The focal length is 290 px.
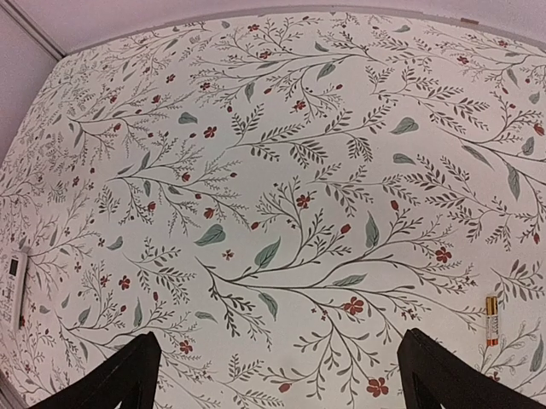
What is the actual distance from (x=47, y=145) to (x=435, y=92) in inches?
25.23

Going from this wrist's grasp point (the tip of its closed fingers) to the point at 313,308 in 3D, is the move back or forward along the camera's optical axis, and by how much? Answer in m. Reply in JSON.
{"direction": "forward", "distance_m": 0.143}

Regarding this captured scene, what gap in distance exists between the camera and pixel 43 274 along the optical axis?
0.33 meters

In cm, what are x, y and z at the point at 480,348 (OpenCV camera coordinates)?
(17.7, 12.5, 18.5)

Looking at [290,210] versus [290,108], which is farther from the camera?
[290,108]

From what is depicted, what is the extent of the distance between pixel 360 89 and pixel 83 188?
1.290 ft

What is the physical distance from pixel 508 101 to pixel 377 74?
164 mm

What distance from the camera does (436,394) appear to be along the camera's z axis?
6.7 centimetres

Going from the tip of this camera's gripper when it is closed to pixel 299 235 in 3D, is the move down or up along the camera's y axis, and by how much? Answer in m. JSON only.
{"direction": "up", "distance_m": 0.023}

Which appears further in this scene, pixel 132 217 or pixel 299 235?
pixel 132 217

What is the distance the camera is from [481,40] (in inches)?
11.21

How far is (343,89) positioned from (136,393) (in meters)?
0.32

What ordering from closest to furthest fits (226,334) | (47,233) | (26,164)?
(226,334)
(47,233)
(26,164)

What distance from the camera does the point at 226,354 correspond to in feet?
0.79

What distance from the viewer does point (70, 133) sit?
1.382 feet

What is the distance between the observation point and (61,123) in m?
0.45

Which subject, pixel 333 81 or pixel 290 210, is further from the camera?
pixel 333 81

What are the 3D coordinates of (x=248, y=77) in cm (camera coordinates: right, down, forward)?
(-3.3, -16.0, 34.6)

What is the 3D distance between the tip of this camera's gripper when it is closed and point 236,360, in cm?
17.1

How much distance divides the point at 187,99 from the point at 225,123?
82 millimetres

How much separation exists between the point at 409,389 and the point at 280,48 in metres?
0.39

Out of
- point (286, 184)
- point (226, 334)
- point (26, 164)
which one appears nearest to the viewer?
point (226, 334)

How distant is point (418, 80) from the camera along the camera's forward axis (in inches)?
11.26

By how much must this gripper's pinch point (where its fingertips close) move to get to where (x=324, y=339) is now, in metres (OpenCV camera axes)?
(0.041, 0.062, 0.132)

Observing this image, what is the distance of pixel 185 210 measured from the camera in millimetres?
300

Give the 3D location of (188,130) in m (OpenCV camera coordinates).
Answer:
(-0.106, -0.089, 0.339)

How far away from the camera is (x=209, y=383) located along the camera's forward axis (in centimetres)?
23.2
